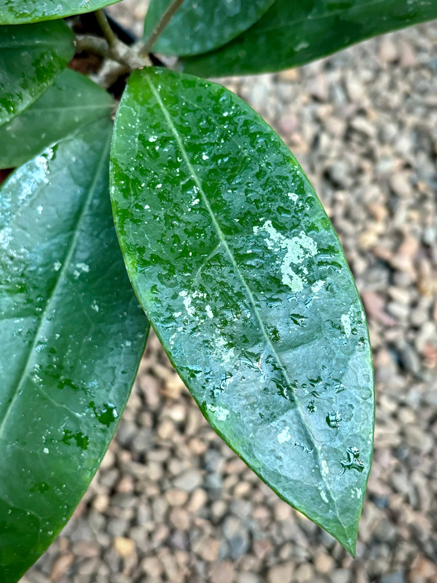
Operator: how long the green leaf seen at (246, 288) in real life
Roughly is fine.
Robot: 128 mm
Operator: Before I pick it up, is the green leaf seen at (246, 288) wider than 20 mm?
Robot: yes
